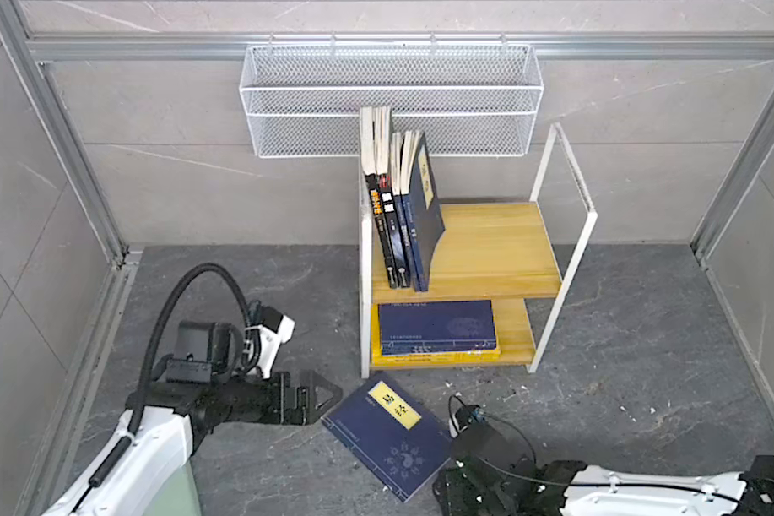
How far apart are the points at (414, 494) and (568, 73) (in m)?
0.706
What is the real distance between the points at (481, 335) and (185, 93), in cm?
62.6
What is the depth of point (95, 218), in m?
1.174
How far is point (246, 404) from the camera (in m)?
0.734
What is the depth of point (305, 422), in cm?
74.5
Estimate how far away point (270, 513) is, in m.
0.892
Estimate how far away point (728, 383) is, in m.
1.043
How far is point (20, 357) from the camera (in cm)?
86.1
